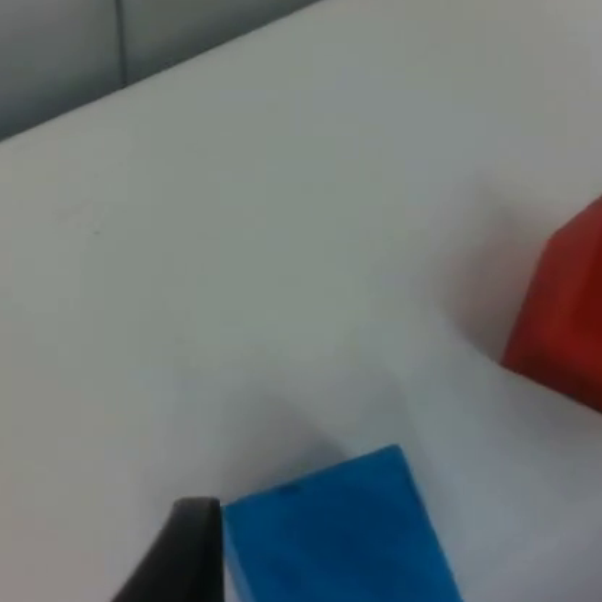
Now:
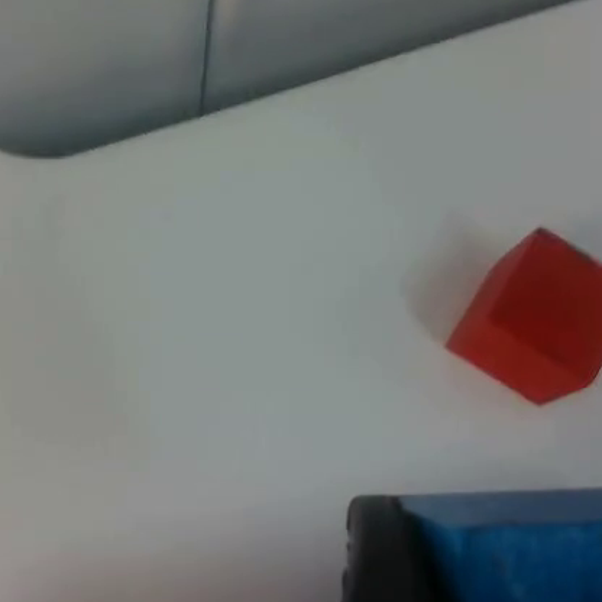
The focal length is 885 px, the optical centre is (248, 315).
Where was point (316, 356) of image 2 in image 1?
[323, 402]
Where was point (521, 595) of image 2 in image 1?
out of view
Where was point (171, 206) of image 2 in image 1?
[95, 216]
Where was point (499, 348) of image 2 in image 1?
[587, 363]
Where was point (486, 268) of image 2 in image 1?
[537, 247]
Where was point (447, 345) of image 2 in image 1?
[503, 361]
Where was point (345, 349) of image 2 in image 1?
[362, 386]
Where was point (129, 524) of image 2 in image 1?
out of view
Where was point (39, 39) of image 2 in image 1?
out of view
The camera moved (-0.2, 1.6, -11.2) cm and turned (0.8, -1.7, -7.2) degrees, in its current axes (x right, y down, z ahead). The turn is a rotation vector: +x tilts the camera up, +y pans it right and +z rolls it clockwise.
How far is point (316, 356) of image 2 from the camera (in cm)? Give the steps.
Same point in image 1: (323, 402)
Lens distortion: small
Corrected for the turn = (323, 402) rotated by (-0.8, 1.7, 7.2) degrees = (337, 425)
Shift in y = 425 − 356 = 69 px
Pixels from centre = 425 − 315 = 110 px
Depth = (focal length × move down − pixels from centre × move ahead) ÷ shift = (885 × 1.6 − 110 × (-11.2)) ÷ 69 = (1416 − (-1232)) ÷ 69 = 2648 ÷ 69 = 38.4 cm
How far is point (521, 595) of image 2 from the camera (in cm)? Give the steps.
Same point in image 1: out of view, so can't triangulate
Depth by eye ≈ 9.0 cm
